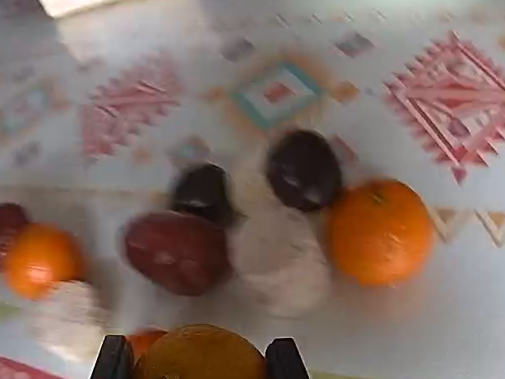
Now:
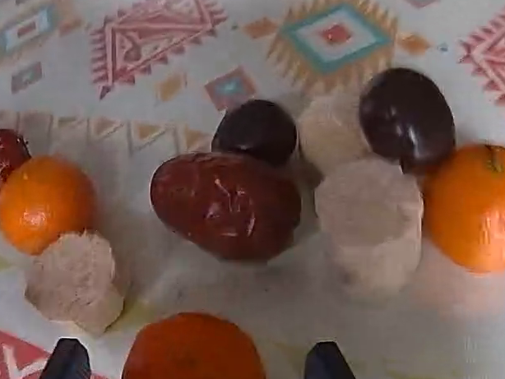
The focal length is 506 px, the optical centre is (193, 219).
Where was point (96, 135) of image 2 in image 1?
[83, 202]
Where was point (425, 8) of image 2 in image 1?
[358, 55]
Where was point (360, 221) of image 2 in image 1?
[263, 255]
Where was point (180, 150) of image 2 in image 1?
[148, 208]
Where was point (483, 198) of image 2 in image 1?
[368, 226]
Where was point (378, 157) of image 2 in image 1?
[283, 205]
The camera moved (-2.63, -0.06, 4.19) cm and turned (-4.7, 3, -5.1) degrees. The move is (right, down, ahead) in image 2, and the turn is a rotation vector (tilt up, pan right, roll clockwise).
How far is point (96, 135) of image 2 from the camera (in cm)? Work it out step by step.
Same point in image 1: (83, 202)
Lens distortion: small
Without the rotation = (83, 202) rotated by (4.7, -3, 5.1) degrees = (58, 149)
Parallax in x = 58 − 96 = -38 px
Pixels from centre = 58 − 193 = -135 px
Depth = (focal length × move right − pixels from centre × move ahead) ÷ parallax = (506 × (-2.63) − (-135) × 4.19) ÷ (-38) = (-1330.78 − (-565.65)) ÷ (-38) = -765.13 ÷ (-38) = 20.1 cm
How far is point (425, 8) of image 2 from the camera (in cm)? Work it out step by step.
Same point in image 1: (358, 55)
Lens distortion: too large to triangulate
Depth by eye ≈ 20.7 cm
